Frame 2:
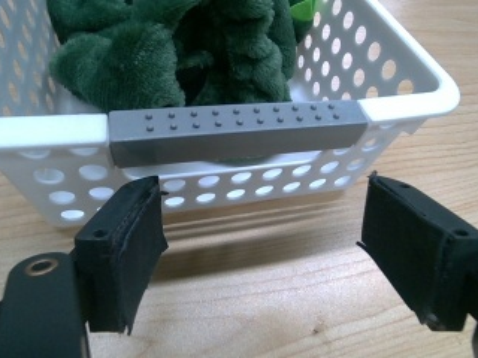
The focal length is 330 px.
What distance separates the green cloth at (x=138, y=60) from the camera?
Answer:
12.3 cm
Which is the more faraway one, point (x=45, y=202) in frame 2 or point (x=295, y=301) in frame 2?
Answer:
point (x=295, y=301) in frame 2
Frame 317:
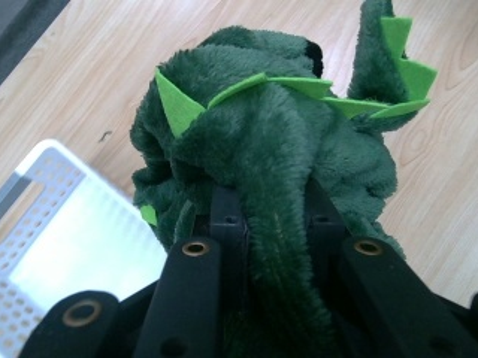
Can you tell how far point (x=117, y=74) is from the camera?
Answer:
39.6 cm
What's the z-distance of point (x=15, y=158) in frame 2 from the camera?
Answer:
9.2 cm
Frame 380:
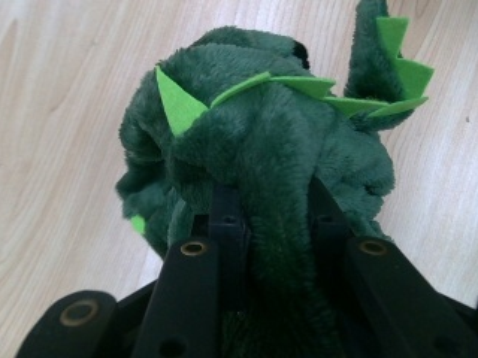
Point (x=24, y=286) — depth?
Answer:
22.7 cm
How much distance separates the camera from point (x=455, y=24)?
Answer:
22.2 cm
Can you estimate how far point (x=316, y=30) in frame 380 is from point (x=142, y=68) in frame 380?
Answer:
12.4 cm
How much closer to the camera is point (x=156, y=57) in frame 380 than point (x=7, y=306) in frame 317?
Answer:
8.8 cm
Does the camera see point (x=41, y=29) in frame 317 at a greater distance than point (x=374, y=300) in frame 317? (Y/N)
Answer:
Y
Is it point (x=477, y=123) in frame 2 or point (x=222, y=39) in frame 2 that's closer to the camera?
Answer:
point (x=222, y=39) in frame 2
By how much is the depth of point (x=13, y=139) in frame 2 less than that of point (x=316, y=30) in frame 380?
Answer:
14.3 cm
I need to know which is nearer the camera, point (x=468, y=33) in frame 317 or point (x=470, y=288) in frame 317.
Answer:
point (x=470, y=288) in frame 317
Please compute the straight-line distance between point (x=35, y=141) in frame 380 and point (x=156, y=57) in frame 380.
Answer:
10.7 cm
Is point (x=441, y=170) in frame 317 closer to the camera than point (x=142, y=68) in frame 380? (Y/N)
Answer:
N
